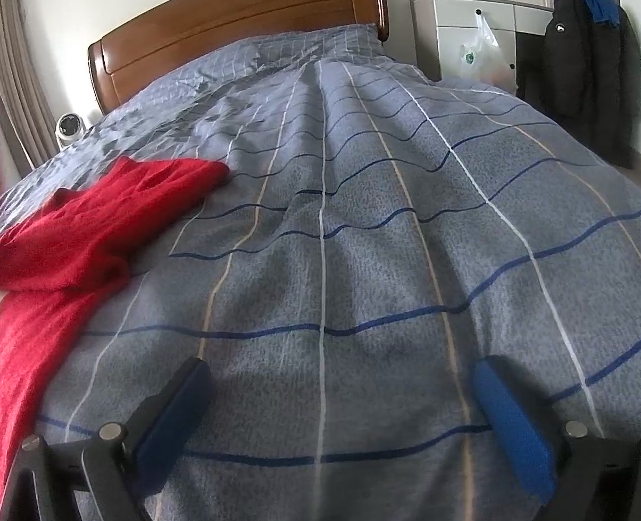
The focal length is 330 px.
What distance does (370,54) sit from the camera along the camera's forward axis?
1013 mm

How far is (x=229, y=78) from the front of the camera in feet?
3.484

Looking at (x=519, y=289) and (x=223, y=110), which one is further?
(x=223, y=110)

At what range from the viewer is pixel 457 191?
5.97 inches

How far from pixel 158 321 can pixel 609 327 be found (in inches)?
6.35

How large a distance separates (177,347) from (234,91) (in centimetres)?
75.5

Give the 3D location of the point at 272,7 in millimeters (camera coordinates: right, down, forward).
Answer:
(-260, -1263, 1265)

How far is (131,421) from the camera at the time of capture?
0.067 m

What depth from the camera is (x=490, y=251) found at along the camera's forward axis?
0.113 metres

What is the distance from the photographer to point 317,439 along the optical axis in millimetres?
81

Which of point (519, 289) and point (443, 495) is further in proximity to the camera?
point (519, 289)

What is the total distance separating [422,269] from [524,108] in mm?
193

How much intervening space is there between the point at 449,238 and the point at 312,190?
86mm

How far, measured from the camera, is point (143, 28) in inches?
50.86

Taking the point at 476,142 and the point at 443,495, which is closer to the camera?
the point at 443,495

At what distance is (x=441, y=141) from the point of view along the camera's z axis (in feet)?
0.601

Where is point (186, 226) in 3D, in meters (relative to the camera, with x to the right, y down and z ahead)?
(-0.081, -0.021, 0.186)
